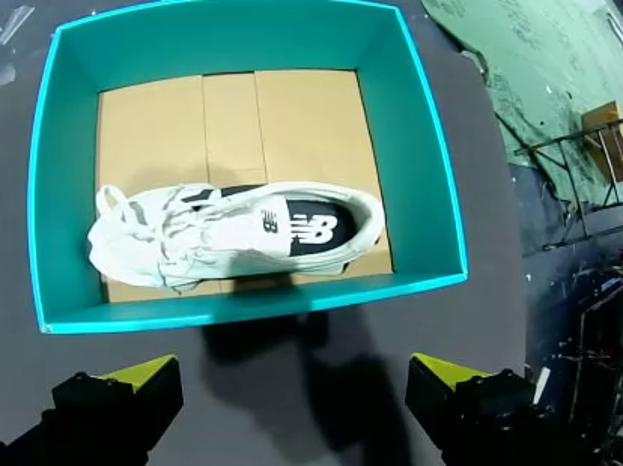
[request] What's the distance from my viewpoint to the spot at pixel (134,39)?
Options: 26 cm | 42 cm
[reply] 26 cm
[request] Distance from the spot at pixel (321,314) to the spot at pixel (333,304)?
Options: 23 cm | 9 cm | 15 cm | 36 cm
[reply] 15 cm
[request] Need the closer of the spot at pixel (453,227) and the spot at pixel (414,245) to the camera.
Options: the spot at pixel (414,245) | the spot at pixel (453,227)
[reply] the spot at pixel (453,227)
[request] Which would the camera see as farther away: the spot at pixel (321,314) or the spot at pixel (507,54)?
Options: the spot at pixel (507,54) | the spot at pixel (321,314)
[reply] the spot at pixel (507,54)
